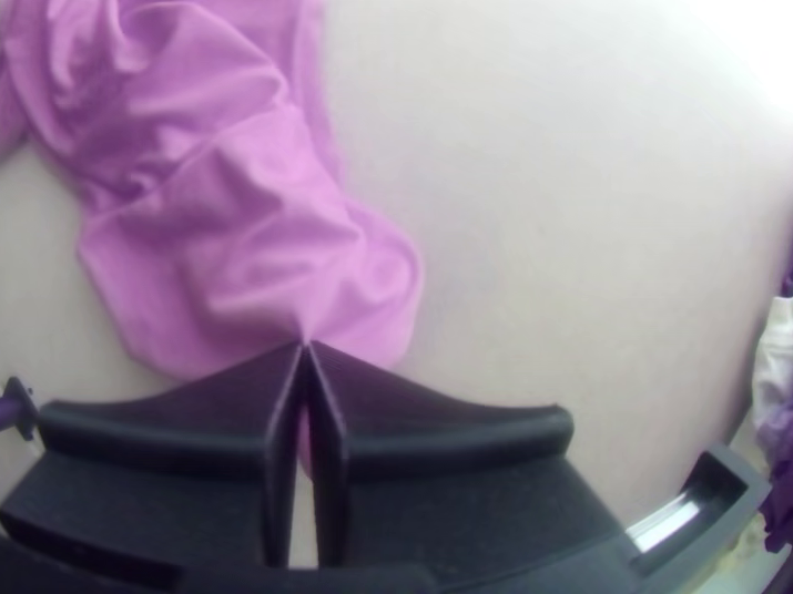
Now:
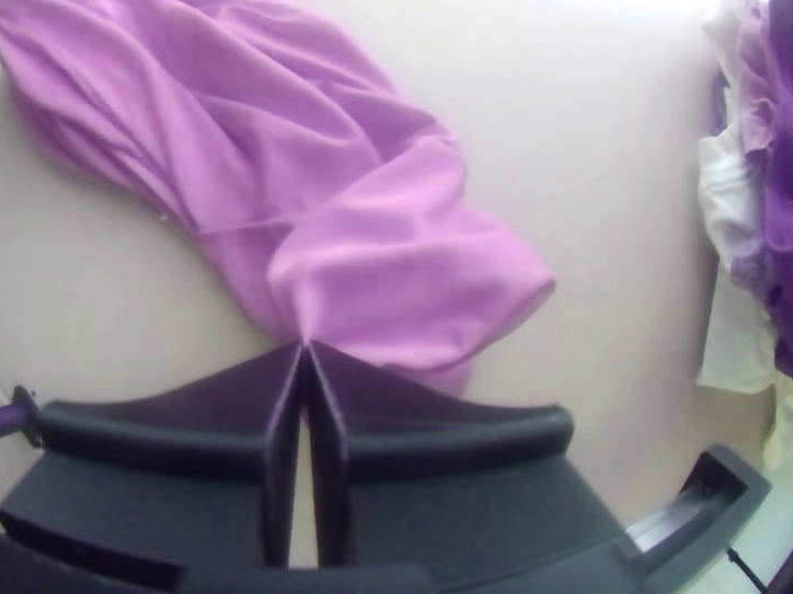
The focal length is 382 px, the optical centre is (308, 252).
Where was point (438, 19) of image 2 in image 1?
[592, 89]
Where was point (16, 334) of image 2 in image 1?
[13, 323]
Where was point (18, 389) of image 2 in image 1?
[12, 380]
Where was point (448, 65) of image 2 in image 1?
[594, 154]
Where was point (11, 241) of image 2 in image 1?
[15, 216]
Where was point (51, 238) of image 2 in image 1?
[64, 231]
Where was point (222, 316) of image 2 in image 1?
hidden
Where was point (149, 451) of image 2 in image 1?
on the gripper
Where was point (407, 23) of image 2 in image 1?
[559, 83]
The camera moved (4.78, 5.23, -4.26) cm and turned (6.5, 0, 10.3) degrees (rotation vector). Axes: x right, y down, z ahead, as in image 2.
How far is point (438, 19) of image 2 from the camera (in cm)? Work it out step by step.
In image 1: (592, 89)
Lens distortion: too large to triangulate
Estimated depth ≈ 19.1 cm
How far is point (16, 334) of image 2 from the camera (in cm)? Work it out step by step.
In image 1: (13, 323)
Lens distortion: too large to triangulate
Estimated depth ≈ 27.8 cm
